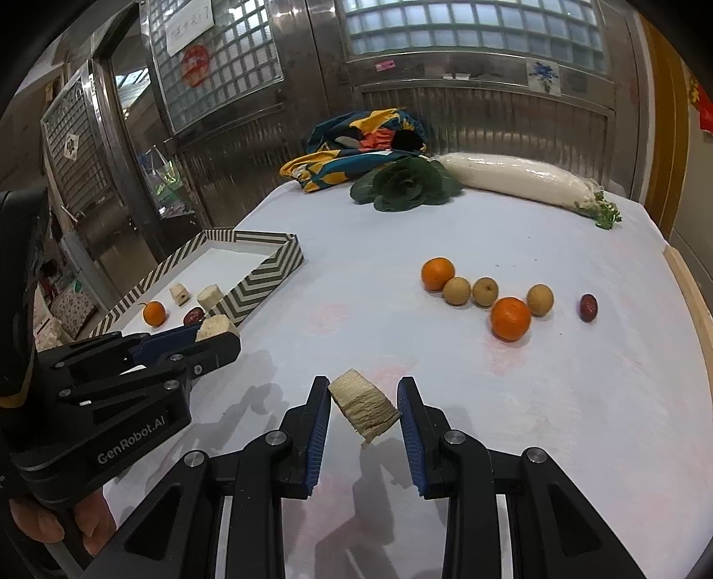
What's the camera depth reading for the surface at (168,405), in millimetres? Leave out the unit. 79
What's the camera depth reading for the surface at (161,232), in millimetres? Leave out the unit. 1547
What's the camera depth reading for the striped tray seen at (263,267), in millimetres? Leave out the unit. 270
